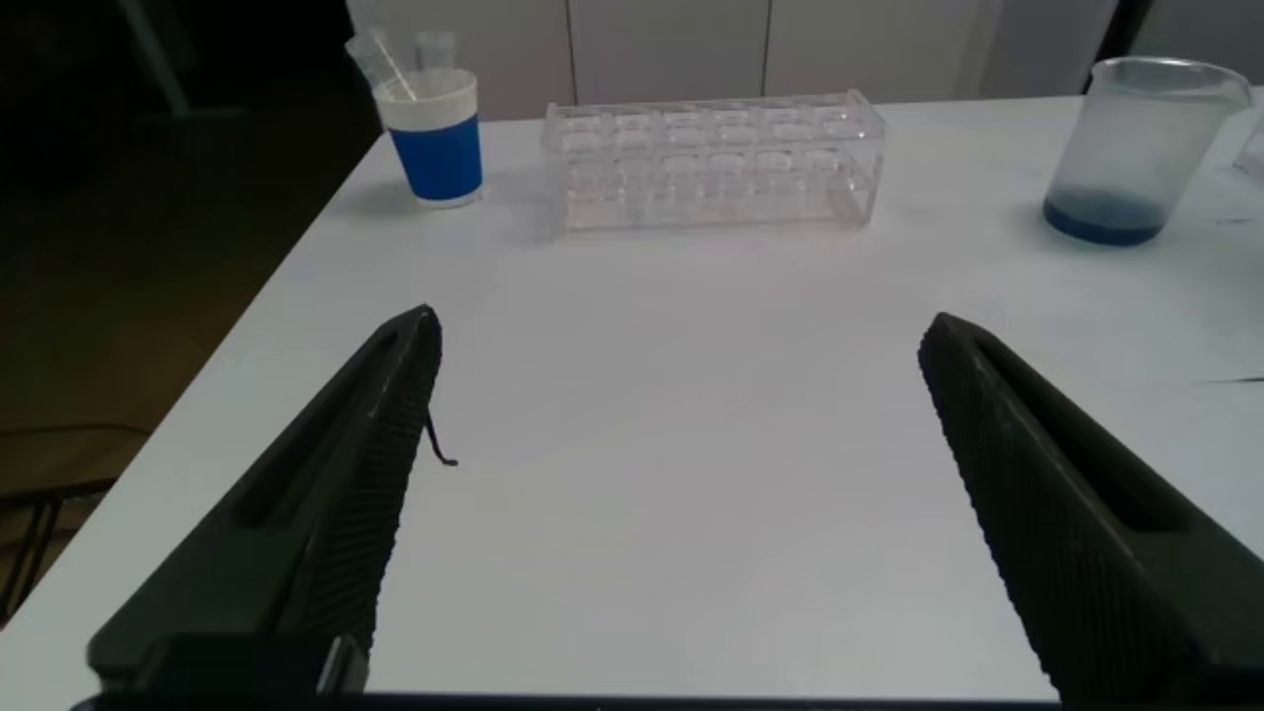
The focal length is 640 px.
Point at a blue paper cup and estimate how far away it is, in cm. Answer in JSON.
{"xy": [431, 121], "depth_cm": 47.1}
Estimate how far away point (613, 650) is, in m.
0.247
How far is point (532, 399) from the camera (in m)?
0.350
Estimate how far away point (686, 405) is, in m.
0.342
